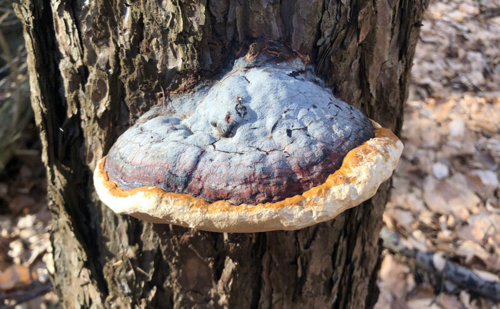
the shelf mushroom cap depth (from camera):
0.269 metres
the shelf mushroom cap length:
0.195 metres
